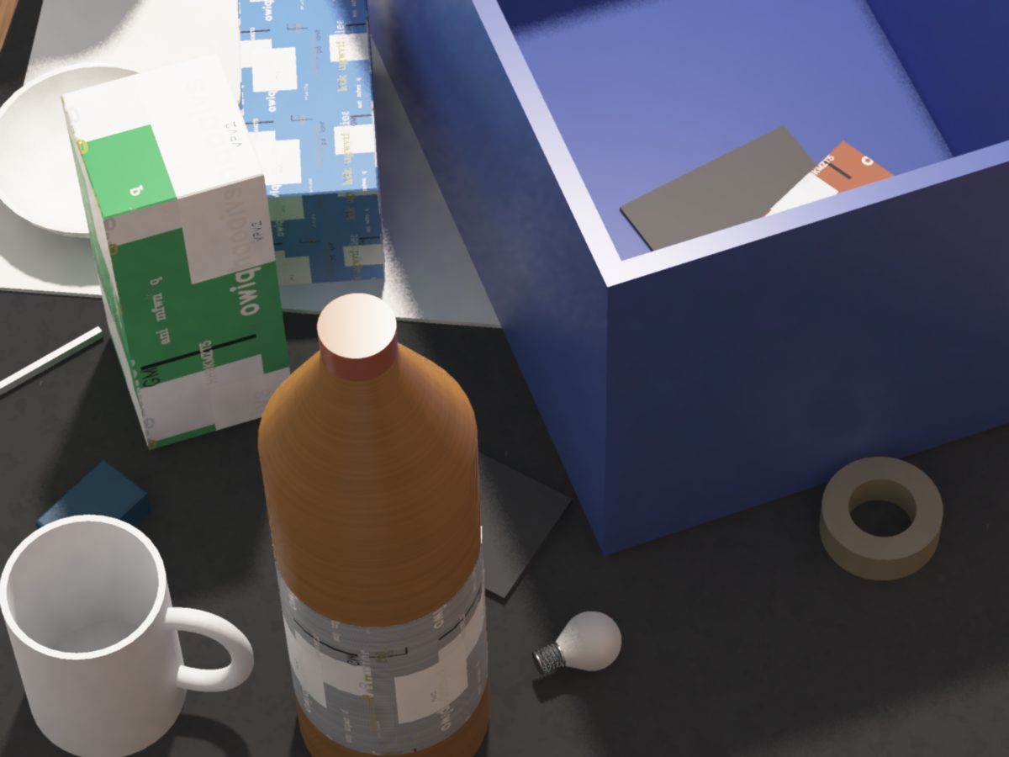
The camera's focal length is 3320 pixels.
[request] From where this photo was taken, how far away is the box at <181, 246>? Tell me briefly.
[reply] Approximately 1.48 m.
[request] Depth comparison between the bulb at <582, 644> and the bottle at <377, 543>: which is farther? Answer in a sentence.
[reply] The bulb is more distant.
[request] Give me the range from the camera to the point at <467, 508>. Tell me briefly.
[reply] 1.34 m.
